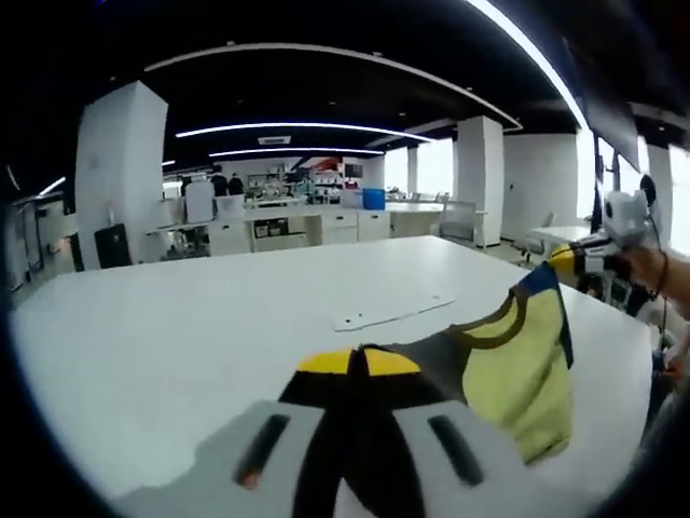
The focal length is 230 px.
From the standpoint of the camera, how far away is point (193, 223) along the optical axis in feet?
5.915

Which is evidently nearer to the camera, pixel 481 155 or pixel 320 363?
pixel 320 363

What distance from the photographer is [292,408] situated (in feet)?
0.197

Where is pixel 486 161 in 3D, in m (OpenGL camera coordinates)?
(2.527, 1.760, -3.576)

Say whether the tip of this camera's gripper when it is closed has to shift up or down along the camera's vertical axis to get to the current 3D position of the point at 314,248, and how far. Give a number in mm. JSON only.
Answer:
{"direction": "up", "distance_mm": 69}

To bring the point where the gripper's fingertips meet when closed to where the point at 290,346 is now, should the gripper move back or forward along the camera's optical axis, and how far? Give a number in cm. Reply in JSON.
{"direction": "forward", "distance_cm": 23.2}

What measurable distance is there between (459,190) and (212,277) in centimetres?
476.9

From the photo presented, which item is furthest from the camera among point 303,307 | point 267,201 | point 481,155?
point 267,201

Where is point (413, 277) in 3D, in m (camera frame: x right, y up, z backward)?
(0.172, -0.072, -0.651)

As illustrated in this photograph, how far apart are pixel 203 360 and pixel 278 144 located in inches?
263.89

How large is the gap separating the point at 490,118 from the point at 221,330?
210.44 inches

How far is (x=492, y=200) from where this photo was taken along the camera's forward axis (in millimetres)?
3802

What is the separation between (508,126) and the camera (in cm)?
369.8

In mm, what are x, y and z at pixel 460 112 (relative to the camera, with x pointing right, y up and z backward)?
(2181, 2888, -3659)

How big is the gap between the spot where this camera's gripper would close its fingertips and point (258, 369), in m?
0.258

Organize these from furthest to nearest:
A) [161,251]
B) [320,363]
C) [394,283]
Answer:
[161,251]
[394,283]
[320,363]

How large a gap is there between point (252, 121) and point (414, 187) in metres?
4.661

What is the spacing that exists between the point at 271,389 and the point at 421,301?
379 millimetres

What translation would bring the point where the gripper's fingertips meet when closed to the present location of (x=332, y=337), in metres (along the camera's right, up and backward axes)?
(-0.038, -0.100, -0.264)

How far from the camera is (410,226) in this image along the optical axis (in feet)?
10.723

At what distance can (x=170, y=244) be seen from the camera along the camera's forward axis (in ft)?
6.796

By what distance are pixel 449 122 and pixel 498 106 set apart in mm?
1551

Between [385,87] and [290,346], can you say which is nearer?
[290,346]

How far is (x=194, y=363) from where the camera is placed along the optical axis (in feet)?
0.899

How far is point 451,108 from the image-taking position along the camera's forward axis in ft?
11.635

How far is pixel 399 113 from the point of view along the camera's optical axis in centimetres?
421.4

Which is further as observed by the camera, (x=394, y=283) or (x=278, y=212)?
(x=278, y=212)
